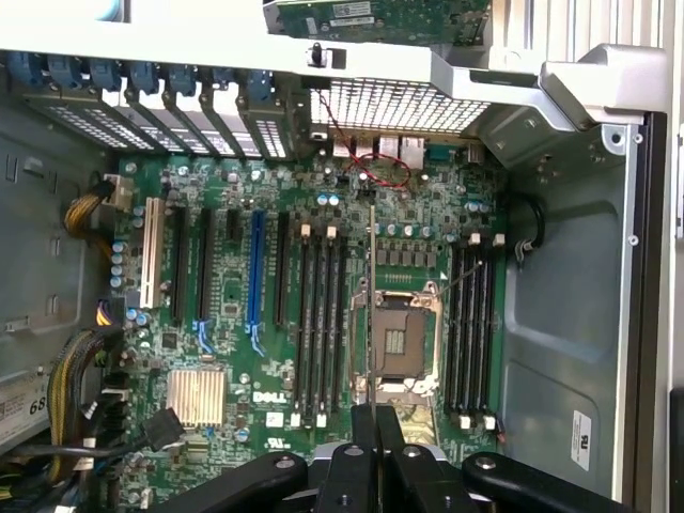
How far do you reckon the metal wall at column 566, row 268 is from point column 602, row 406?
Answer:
8.8 centimetres.
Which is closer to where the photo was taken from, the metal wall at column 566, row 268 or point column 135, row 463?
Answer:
The metal wall at column 566, row 268.
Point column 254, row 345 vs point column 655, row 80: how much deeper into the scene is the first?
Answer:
12.3 centimetres.
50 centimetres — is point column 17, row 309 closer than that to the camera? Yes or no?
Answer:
Yes.
